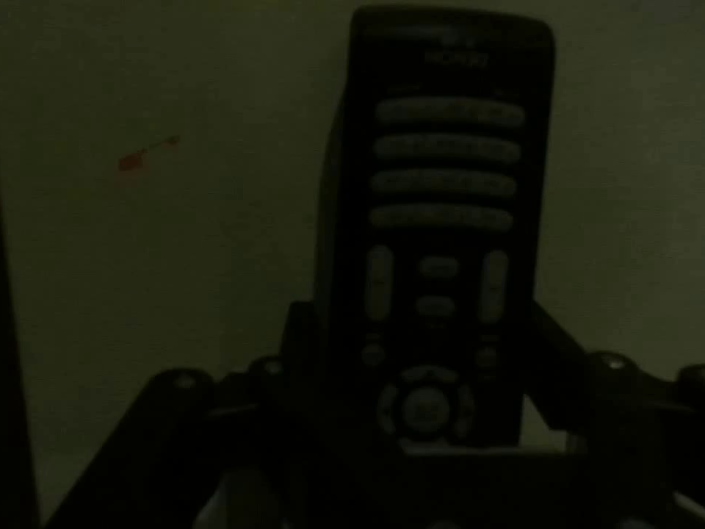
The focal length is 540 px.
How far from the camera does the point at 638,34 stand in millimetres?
155

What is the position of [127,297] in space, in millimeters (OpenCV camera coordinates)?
(-64, 10, 150)

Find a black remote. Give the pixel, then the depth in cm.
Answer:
[438, 235], 13.1 cm

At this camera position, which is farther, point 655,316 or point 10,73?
point 655,316

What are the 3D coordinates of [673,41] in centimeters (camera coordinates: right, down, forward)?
(8.8, -6.2, 15.6)

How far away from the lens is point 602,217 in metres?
0.16

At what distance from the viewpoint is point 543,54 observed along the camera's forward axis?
0.13 m

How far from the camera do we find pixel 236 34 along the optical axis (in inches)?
5.65

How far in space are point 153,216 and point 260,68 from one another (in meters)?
0.05

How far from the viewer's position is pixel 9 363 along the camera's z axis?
5.90 inches

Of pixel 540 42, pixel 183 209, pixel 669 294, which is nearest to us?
pixel 540 42

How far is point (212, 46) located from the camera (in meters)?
0.14

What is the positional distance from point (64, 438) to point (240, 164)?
0.317 feet

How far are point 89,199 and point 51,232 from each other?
0.047 ft

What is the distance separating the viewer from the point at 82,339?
0.15m

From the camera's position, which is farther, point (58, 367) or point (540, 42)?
point (58, 367)

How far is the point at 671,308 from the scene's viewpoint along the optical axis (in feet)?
0.56

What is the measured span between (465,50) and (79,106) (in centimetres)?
10.1
